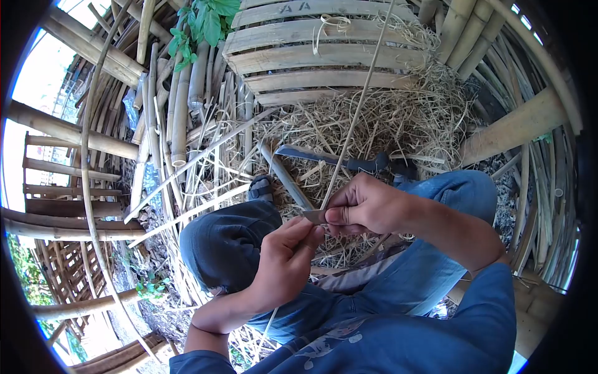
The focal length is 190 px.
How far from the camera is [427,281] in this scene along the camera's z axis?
0.891ft

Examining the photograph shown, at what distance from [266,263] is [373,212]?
0.13 metres

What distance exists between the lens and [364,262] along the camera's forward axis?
0.48 metres

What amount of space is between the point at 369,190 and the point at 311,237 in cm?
8.7

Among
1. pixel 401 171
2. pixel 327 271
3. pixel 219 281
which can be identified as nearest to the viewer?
pixel 219 281

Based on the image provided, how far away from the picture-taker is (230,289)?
0.885 feet

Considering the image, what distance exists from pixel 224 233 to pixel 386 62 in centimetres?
58.2

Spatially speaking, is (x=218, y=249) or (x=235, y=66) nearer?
(x=218, y=249)

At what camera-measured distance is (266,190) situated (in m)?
0.70

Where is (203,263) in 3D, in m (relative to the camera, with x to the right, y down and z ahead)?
(-0.142, 0.130, 0.250)

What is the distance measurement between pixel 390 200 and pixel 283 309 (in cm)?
29.0

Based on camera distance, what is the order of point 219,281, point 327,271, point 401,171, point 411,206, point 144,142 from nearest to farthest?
point 411,206 < point 219,281 < point 327,271 < point 401,171 < point 144,142

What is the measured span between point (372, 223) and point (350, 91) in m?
0.58

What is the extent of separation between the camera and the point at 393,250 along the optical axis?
1.511 ft

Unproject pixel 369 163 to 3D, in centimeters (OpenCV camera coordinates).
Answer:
(24.0, -5.1, 58.2)

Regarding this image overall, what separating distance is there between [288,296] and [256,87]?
25.73 inches

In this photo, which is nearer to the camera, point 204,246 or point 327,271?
point 204,246

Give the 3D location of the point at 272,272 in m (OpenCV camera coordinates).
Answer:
(-0.024, 0.102, 0.190)

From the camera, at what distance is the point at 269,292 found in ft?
0.60

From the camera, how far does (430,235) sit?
0.19 metres

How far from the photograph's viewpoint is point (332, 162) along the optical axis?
0.63 metres

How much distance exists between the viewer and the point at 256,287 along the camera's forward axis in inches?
7.66
